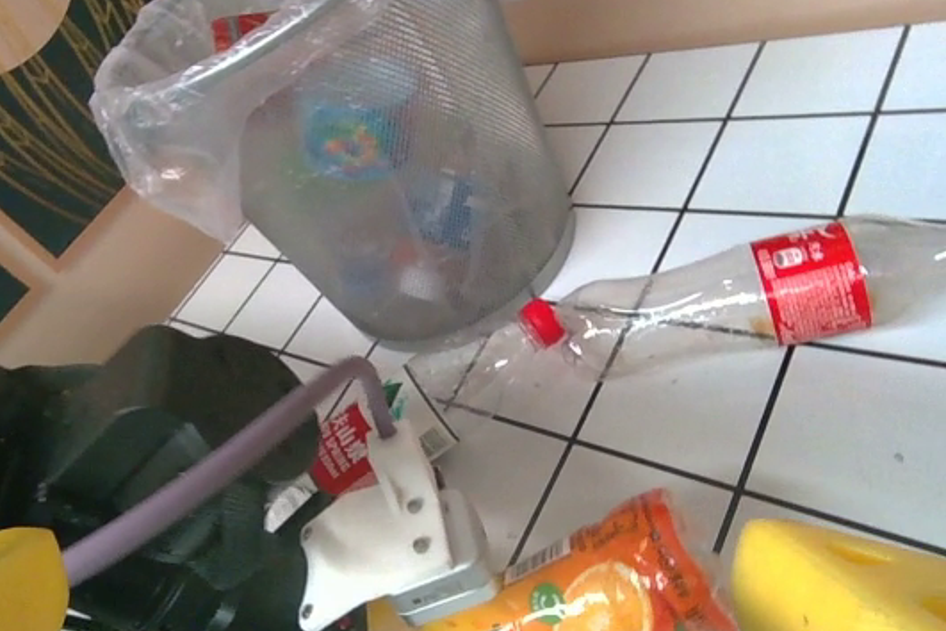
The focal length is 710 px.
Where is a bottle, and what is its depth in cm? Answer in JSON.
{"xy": [850, 275], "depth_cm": 35.8}
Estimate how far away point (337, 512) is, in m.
0.292
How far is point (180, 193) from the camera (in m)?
0.417
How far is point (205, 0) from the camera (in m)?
0.535
